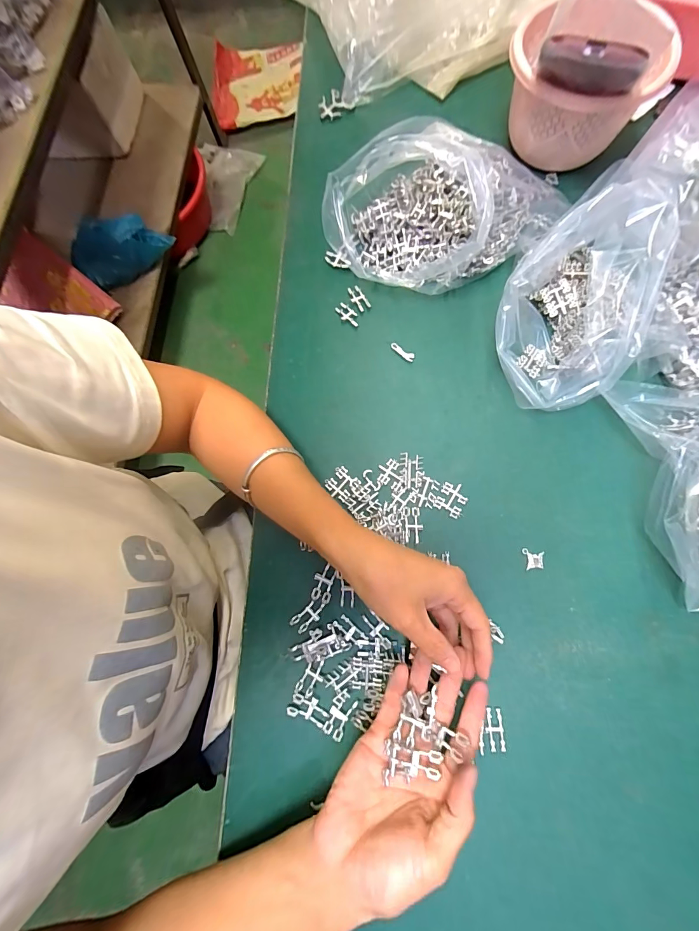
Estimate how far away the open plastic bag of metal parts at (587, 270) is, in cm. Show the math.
Endpoints: (622, 161), (539, 410)
Real size ≈ 22.6 cm
Size in the image = √((622 − 539)² + (410 − 161)²) = 262 px
Focal length ≈ 370 px
Depth = focal length × real size ÷ size in the image = 370 × 22.6 ÷ 262 = 31.9 cm
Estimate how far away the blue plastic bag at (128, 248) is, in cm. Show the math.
Endpoints: (71, 246), (172, 246)
Real size ≈ 26.9 cm
Size in the image = 172 − 71 = 101 px
Depth = focal length × real size ÷ size in the image = 370 × 26.9 ÷ 101 = 98.5 cm
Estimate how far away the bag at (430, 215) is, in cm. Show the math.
Endpoints: (322, 204), (568, 204)
Real size ≈ 24.6 cm
Size in the image = 568 − 322 = 246 px
Depth = focal length × real size ÷ size in the image = 370 × 24.6 ÷ 246 = 37.0 cm
